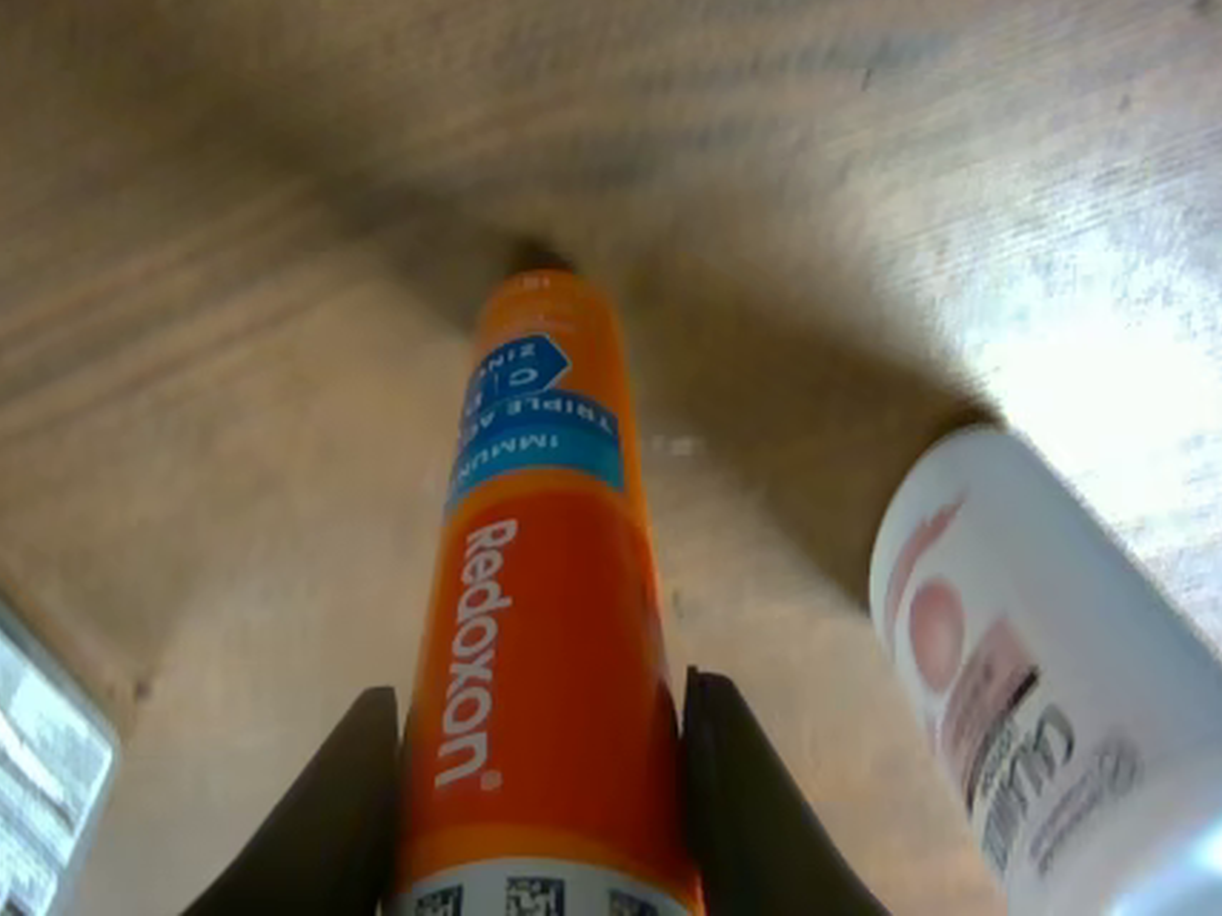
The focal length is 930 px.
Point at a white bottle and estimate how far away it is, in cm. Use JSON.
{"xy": [1149, 802], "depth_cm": 12.4}
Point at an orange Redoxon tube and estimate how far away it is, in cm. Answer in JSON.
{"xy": [545, 757], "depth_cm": 7.3}
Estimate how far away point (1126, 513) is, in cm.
20.3
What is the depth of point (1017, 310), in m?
0.180
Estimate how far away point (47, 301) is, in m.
0.189
